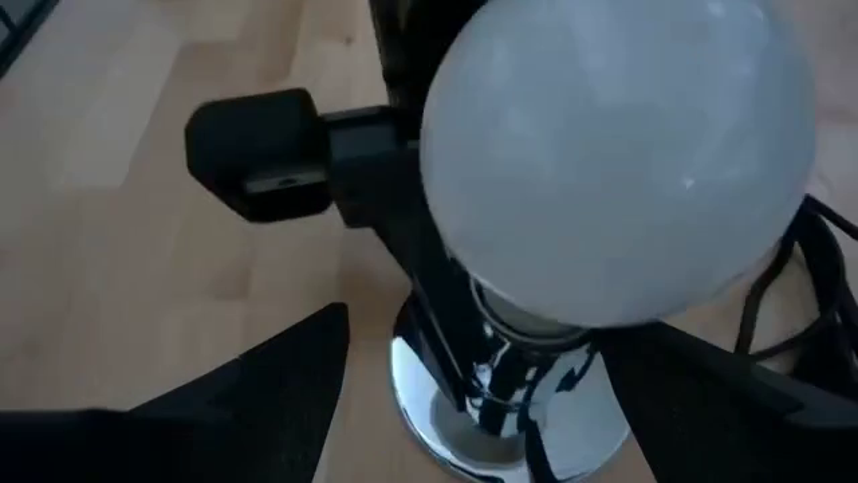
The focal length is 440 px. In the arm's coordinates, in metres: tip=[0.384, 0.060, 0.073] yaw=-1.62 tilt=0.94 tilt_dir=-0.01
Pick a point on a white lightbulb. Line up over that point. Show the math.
White lightbulb: pixel (618, 134)
Where the gripper would land: (473, 317)
Error right in the picture ≈ 0.019 m
Error up in the picture ≈ 0.003 m
Picture right, in the arm's axes = (cos(yaw), sin(yaw)) = (cos(-1.62), sin(-1.62)) = (-0.049, -0.999)
Picture up, in the arm's axes = (-sin(yaw), cos(yaw)) = (0.999, -0.049)
Move = error right × picture right + error up × picture up = 0.019 × (-0.049, -0.999) + 0.003 × (0.999, -0.049) = (0.002, -0.019) m
Goal = tip + move = (0.384, 0.060) + (0.002, -0.019) = (0.386, 0.041) m
Length of the move = √(0.002² + (-0.019)²) = 0.019 m
Already lined up (within 0.02 m)? 0.019 < 0.02, so yes
